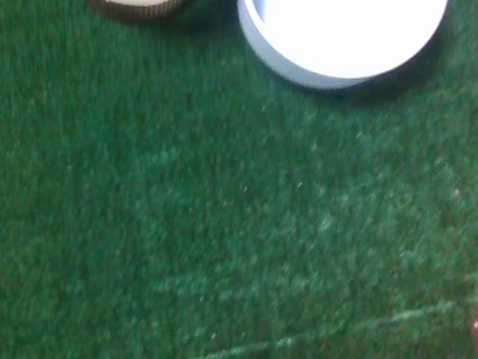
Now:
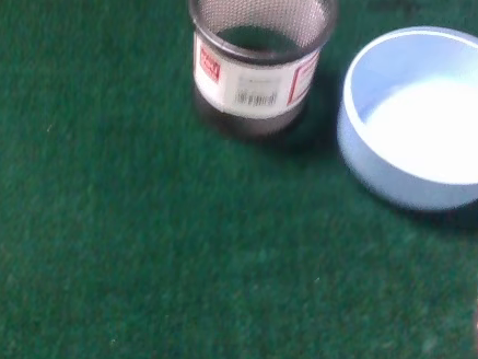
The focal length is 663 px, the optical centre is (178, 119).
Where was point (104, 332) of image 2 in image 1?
[10, 256]
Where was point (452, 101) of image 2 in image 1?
out of view
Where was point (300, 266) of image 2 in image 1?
[202, 163]
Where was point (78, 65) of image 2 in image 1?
out of view
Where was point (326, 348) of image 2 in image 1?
[229, 242]
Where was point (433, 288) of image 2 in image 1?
[332, 168]
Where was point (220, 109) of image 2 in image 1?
out of view
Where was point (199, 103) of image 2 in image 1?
out of view
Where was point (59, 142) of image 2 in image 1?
out of view
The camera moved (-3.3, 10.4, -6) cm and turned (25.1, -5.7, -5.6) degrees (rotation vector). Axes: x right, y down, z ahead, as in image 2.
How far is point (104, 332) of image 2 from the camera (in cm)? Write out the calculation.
In image 1: (10, 256)
Lens distortion: small
Corrected for the turn = (10, 256) rotated by (-25.1, 5.7, 5.6) degrees = (21, 587)
Parallax in y = 587 − 332 = 255 px
Pixels from centre = 587 − 119 = 468 px
Depth = (focal length × move down − pixels from centre × move ahead) / parallax = (663 × 10.4 − 468 × (-6)) / 255 = (6895.2 − (-2808)) / 255 = 9703.2 / 255 = 38.1 cm
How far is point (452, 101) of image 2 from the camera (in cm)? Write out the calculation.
In image 1: out of view, so can't triangulate
Depth by eye ≈ 46.0 cm
